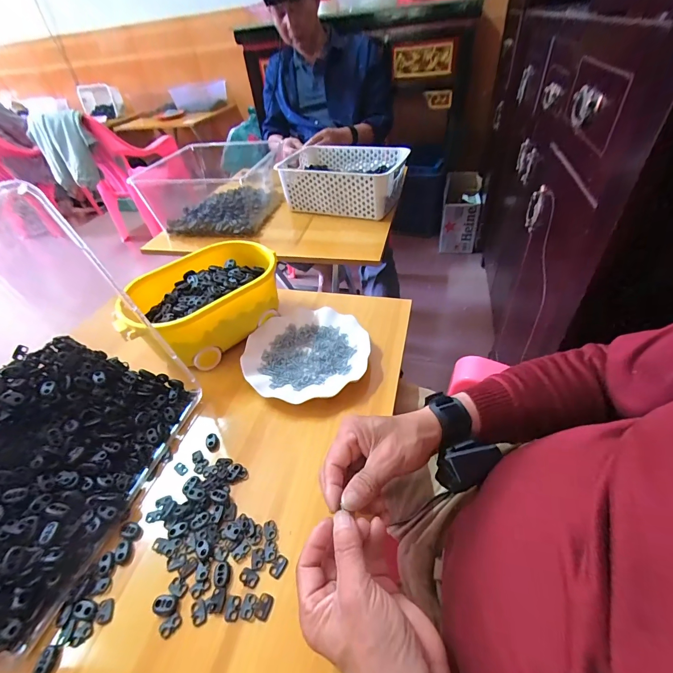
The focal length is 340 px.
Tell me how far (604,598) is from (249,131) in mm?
1911

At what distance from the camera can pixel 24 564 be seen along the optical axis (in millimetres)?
312

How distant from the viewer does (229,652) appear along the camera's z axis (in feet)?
0.93

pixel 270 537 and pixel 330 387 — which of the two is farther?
pixel 330 387

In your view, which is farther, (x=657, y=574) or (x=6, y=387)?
(x=6, y=387)

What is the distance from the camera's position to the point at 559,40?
0.70 m

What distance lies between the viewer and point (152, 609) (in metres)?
0.30

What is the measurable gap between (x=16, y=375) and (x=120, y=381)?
0.10 metres

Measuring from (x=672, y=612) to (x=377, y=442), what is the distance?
0.20m

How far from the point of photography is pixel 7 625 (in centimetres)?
29.3

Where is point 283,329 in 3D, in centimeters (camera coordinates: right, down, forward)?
(-8.5, -1.1, 55.2)

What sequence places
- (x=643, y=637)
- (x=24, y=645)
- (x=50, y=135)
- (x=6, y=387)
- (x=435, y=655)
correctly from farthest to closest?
(x=50, y=135), (x=6, y=387), (x=24, y=645), (x=435, y=655), (x=643, y=637)

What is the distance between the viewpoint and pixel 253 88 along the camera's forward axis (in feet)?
5.25

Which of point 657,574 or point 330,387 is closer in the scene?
point 657,574

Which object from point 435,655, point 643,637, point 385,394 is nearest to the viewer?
point 643,637

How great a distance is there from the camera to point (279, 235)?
82.7 cm

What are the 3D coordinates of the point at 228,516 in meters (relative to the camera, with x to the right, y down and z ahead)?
(-0.113, 0.188, 0.359)

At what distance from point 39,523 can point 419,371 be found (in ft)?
3.17

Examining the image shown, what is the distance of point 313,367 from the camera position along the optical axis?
1.630 ft

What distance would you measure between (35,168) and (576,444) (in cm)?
284.4

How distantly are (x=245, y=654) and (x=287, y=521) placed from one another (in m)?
0.10

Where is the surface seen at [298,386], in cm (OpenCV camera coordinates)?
(-5.2, 6.8, 47.0)

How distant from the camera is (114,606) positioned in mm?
316
